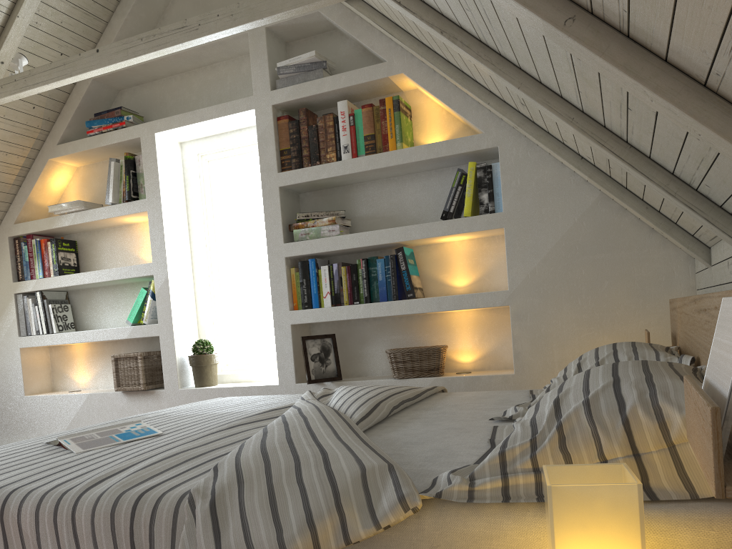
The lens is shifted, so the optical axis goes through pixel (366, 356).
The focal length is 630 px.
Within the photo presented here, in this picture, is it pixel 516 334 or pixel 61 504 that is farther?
pixel 516 334

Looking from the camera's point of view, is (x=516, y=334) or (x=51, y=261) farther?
(x=51, y=261)

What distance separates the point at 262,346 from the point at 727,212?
255cm

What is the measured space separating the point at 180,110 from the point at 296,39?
0.76 meters

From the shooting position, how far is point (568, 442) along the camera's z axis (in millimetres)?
883

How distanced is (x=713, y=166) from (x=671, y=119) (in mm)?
292

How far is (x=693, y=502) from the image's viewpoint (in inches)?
31.1

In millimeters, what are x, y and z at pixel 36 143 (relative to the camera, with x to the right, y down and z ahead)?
(-1826, -1178, 3479)

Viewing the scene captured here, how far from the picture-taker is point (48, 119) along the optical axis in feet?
11.2

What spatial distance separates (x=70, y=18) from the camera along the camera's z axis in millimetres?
3115

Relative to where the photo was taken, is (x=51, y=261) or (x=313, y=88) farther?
(x=51, y=261)

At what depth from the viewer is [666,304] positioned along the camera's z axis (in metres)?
2.38

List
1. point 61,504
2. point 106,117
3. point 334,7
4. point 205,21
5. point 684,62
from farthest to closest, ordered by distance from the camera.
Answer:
1. point 106,117
2. point 334,7
3. point 205,21
4. point 61,504
5. point 684,62

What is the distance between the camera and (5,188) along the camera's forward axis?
3539 mm

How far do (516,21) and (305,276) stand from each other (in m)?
1.93

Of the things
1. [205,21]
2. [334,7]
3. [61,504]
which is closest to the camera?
[61,504]

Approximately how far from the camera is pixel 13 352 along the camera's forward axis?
12.2 feet

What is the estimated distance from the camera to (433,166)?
2832 mm

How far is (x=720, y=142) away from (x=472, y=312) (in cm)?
203

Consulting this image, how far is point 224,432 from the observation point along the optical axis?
1.52 m

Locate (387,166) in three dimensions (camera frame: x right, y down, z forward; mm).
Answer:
(93, -833, 2767)

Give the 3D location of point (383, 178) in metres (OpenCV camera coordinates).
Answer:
(0.08, -0.84, 2.97)

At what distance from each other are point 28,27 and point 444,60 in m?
2.13
